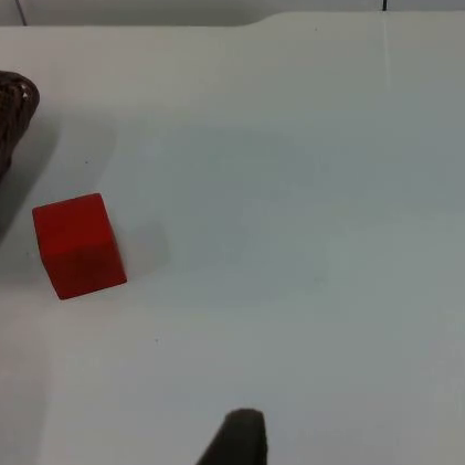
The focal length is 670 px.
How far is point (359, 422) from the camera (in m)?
0.420
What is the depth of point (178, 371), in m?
0.446
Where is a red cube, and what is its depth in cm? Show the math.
Position in the image: (78, 245)
Endpoints: (64, 200), (90, 291)
Size in pixels = sqrt((90 - 64)^2 + (291 - 200)^2) = 95 px
Physical size ≈ 6.7 cm
Depth = focal length * physical size / size in pixels = 670 * 6.7 / 95 = 47.3 cm
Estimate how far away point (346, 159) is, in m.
0.580
